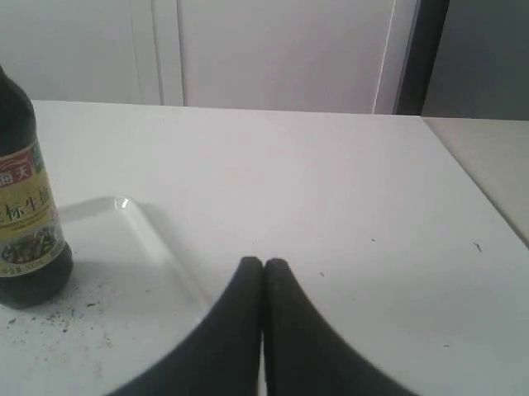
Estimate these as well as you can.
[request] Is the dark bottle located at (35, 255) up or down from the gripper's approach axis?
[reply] The gripper should go down.
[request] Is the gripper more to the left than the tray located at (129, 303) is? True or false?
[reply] False.
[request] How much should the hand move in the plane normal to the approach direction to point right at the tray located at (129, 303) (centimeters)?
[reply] It's 10.6 centimeters to the left and 13.7 centimeters down.
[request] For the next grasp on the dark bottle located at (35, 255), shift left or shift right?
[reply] I'd say left.
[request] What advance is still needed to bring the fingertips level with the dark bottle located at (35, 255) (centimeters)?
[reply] Approximately 16.5 centimeters.
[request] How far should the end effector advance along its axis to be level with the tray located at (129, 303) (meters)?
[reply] The tray located at (129, 303) is 0.177 meters ahead.
